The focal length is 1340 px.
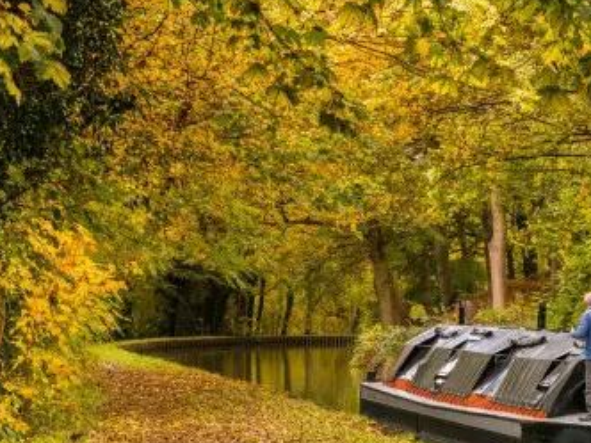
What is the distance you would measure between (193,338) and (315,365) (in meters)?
10.6

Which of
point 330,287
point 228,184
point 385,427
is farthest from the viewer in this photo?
point 330,287

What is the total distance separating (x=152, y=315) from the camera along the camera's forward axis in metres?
63.1

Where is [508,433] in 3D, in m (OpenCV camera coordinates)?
(3.15, 3.13, 19.87)

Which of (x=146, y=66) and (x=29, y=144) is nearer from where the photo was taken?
(x=29, y=144)

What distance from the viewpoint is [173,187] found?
13.8 m

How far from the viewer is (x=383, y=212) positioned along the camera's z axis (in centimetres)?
2907

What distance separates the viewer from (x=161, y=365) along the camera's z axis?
120ft

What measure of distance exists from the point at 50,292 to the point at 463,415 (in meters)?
8.56

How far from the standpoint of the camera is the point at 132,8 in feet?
40.9

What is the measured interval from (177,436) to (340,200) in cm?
572

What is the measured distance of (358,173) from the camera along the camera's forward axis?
16.0 metres

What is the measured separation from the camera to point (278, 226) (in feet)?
68.7

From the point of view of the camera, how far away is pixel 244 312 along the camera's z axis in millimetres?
75058

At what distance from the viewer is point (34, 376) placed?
15.6 meters

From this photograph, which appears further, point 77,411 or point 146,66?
point 77,411

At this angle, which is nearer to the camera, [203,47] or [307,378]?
[203,47]

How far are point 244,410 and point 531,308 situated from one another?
12.1 m

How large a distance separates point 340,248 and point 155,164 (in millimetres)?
28496

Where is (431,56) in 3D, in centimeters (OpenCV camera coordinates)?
(78, -94, 760)

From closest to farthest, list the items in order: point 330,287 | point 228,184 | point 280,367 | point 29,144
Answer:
point 29,144
point 228,184
point 280,367
point 330,287

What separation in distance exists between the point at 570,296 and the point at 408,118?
8.80m

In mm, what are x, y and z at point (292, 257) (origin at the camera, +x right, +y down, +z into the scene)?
(-89, 1254, 47598)
